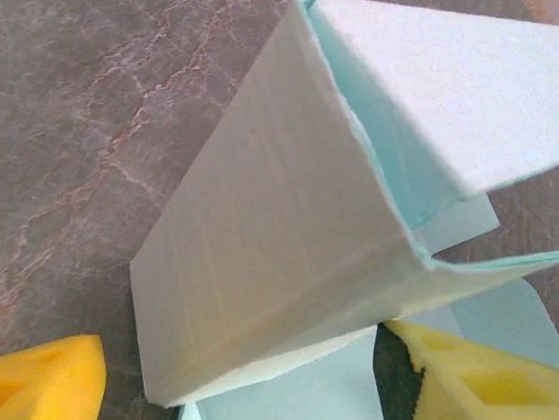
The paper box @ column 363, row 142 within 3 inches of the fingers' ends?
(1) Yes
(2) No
(1) Yes

